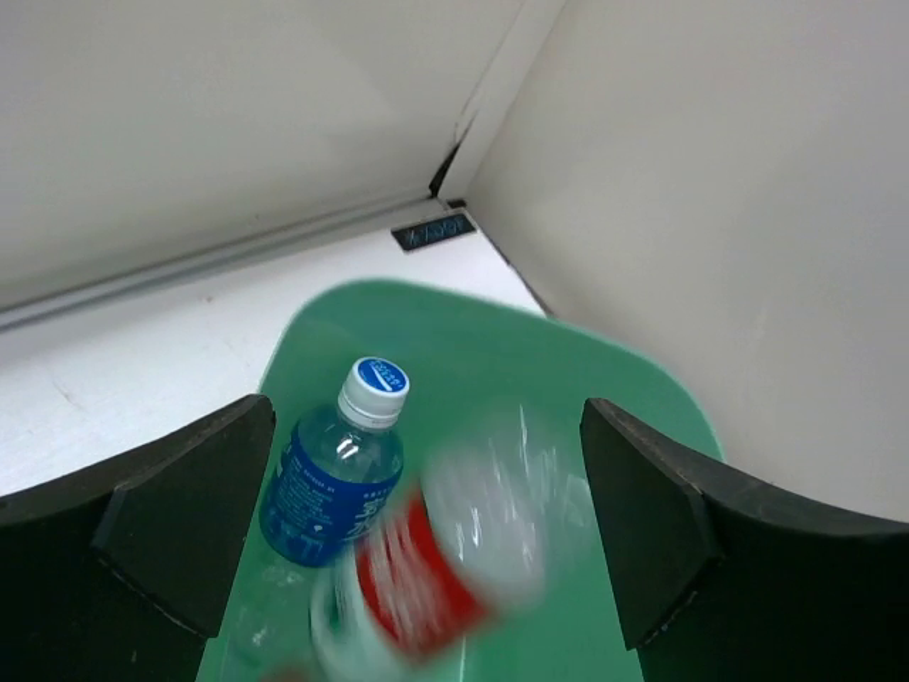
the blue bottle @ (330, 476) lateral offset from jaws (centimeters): left 4.6
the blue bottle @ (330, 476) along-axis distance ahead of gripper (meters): 0.032
